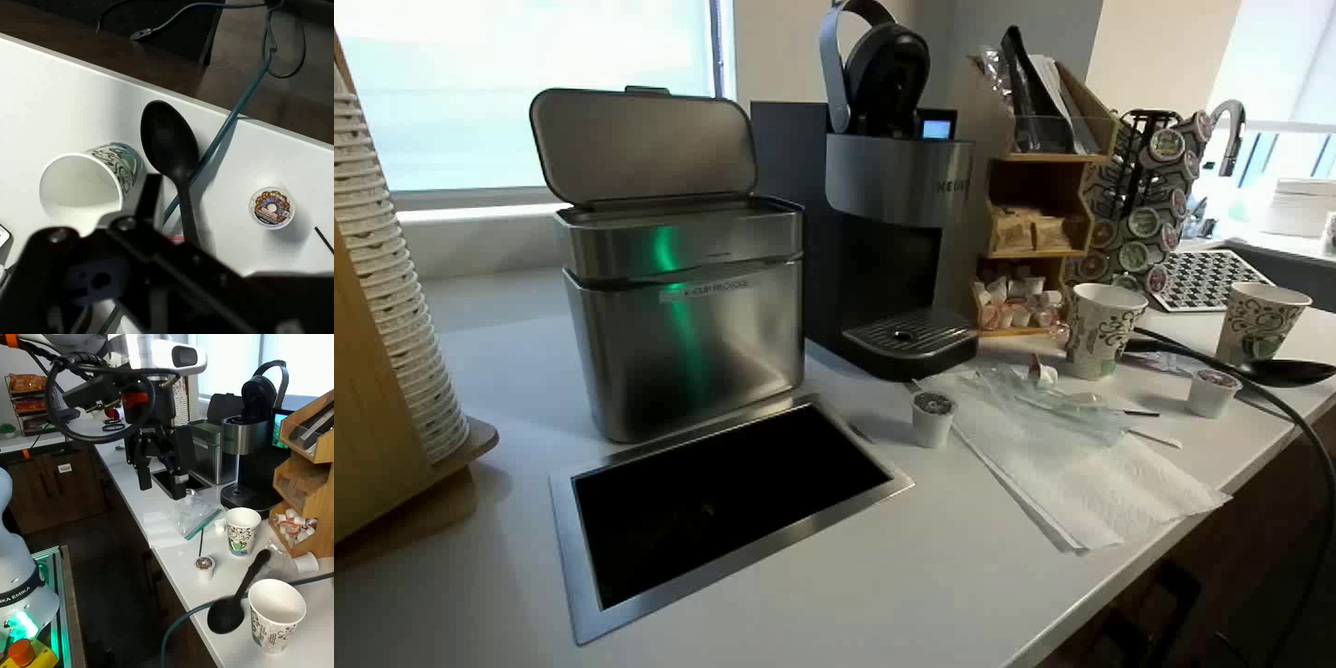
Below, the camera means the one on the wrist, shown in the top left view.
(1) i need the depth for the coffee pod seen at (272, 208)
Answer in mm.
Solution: ~417 mm
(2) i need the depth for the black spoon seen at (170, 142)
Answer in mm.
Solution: ~417 mm
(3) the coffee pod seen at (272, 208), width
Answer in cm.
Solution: ~4.5 cm
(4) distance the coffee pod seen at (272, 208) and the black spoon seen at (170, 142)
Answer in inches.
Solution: ~5.3 in
